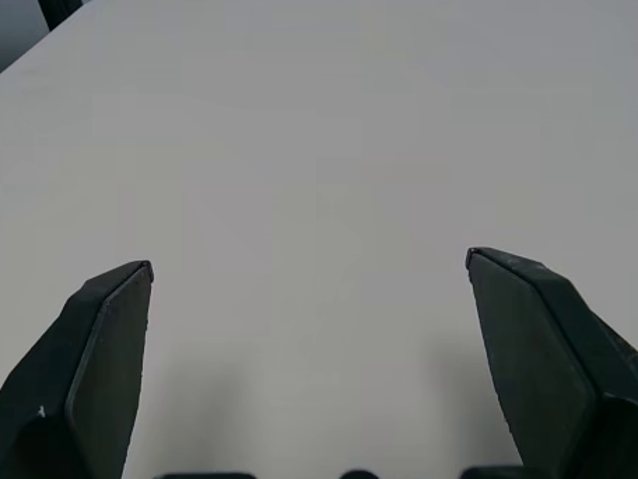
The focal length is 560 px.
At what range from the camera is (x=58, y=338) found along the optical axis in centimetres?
8.5

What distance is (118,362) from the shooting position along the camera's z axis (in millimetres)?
96

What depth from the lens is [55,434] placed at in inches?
2.91

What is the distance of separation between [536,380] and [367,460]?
0.060 metres

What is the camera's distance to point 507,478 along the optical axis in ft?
0.218

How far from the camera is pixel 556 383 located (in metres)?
0.087

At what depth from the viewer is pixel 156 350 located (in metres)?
0.167

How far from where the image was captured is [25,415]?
7.2 centimetres

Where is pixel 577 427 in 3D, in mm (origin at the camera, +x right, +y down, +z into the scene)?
(36, 27, 80)

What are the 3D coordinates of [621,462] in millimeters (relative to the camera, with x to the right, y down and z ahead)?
(41, 30, 77)

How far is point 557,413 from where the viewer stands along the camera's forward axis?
0.282 ft

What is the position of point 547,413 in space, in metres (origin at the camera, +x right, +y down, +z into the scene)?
(0.036, 0.027, 0.089)

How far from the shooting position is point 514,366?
102 millimetres

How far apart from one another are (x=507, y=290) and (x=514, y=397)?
0.019 m
